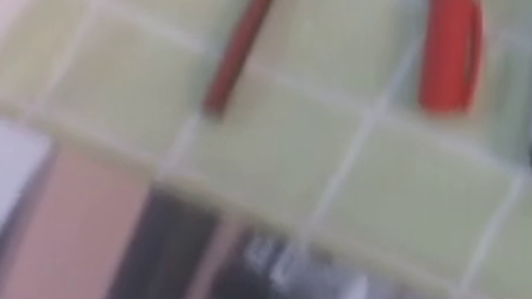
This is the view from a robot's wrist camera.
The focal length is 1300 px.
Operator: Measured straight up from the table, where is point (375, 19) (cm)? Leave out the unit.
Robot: 0
